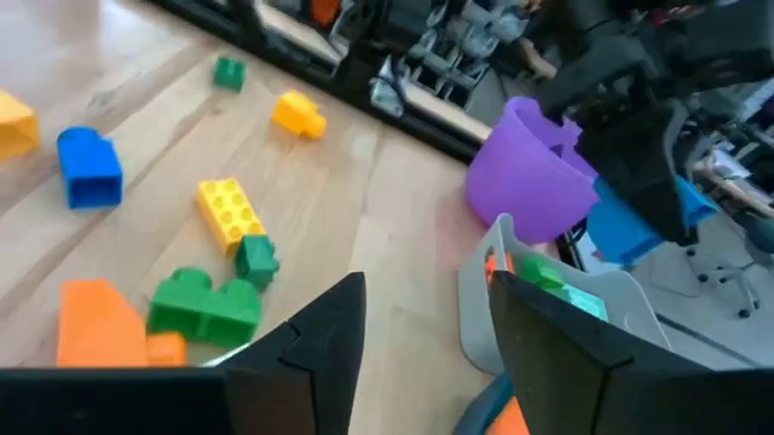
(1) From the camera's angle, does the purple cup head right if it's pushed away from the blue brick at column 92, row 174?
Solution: yes
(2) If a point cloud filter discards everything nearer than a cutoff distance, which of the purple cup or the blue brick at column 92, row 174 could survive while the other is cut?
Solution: the purple cup
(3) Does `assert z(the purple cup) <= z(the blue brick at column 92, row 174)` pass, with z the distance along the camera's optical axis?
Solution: no
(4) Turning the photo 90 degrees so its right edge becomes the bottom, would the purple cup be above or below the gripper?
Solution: below
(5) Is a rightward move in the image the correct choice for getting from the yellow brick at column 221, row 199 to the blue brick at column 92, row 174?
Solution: no
